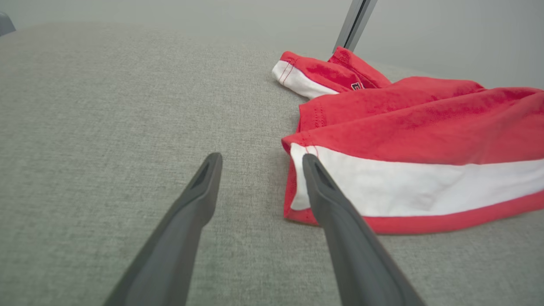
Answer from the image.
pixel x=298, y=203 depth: 12.1 cm
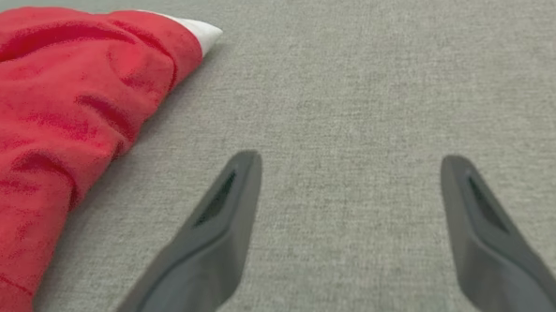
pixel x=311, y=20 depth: 27.1 cm
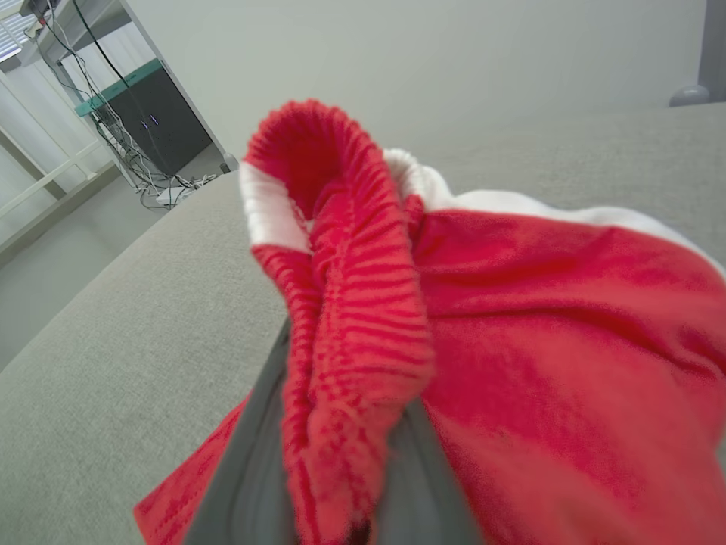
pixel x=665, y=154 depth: 22.4 cm
